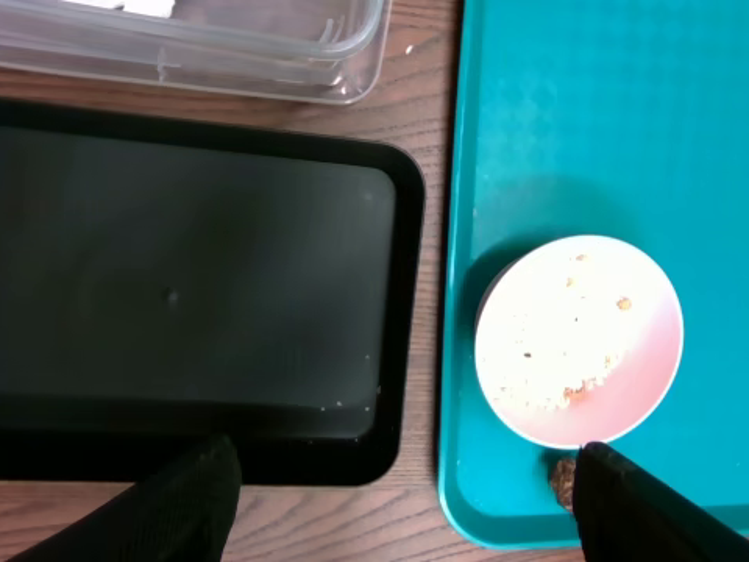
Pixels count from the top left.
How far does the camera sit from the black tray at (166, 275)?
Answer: 28.4 cm
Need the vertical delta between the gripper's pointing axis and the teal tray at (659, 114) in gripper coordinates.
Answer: Up by 2.8 cm
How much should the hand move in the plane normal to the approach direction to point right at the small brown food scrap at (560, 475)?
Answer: Right by 9.7 cm; down by 18.0 cm
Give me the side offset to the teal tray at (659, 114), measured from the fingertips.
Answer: Right by 15.6 cm
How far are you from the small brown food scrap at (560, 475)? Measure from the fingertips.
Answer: 26.2 cm
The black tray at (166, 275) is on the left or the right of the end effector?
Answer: Left
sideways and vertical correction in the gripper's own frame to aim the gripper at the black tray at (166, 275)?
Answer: Left by 13.6 cm; down by 4.9 cm
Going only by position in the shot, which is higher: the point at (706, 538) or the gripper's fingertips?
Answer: The gripper's fingertips
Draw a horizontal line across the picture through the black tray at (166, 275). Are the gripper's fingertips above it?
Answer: No
